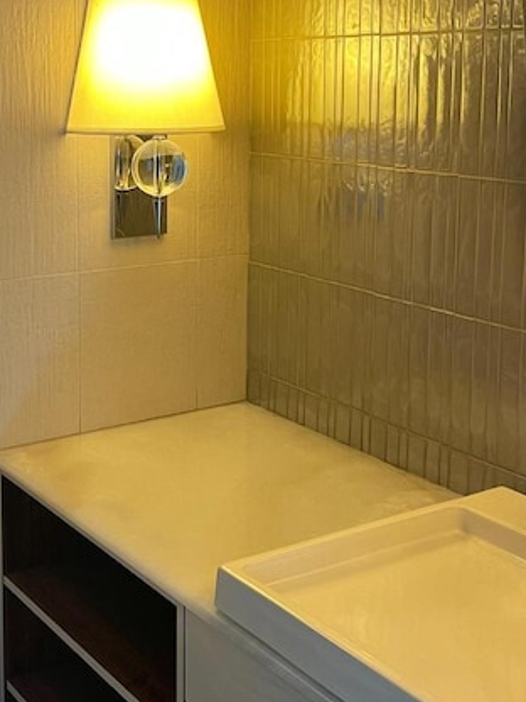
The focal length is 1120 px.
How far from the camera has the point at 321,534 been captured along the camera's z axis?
1.74 metres

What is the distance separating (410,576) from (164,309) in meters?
0.84

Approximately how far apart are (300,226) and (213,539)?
68 centimetres

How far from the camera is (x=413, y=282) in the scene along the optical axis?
1.90m

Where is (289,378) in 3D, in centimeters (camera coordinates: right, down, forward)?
(5, 5, 224)

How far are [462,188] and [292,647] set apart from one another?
0.78 metres

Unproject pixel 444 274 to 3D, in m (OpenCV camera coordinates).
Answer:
(0.29, -0.13, 1.83)

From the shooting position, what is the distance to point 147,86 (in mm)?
1871

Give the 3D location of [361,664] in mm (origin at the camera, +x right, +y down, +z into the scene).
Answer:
(104, 332, 1259)

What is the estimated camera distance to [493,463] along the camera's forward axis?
183 centimetres

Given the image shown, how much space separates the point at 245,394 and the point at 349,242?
0.49 m

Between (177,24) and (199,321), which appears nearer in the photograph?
(177,24)

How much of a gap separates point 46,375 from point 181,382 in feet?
1.00

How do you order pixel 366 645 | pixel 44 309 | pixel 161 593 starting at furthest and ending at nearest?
pixel 44 309
pixel 161 593
pixel 366 645

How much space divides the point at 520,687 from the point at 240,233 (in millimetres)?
1191

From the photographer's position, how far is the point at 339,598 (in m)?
1.48

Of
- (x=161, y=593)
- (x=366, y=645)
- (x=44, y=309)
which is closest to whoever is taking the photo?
(x=366, y=645)

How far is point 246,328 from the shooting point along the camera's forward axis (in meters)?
2.33

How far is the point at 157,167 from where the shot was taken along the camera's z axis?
2.01 meters

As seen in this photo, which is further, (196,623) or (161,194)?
(161,194)

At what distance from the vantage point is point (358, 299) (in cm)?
202

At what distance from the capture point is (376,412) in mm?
2027

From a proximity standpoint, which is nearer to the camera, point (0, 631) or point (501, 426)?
point (501, 426)
